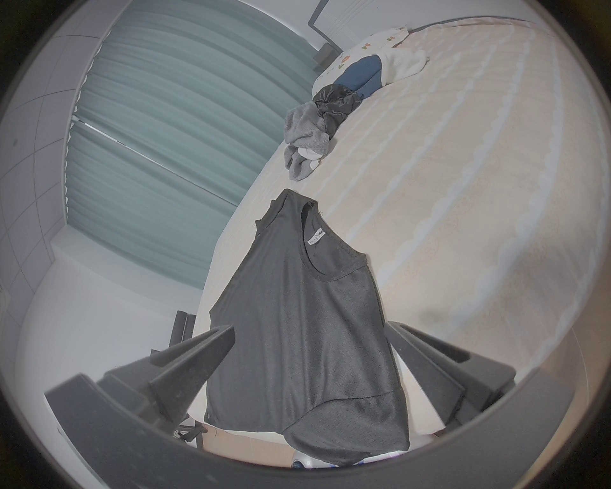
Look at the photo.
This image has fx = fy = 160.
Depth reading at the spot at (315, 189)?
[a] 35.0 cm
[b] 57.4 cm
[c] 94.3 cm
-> a
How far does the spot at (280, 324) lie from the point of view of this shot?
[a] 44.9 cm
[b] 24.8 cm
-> b
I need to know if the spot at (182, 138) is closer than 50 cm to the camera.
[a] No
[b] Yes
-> a
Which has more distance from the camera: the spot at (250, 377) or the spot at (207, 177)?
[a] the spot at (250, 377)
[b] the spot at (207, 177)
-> b
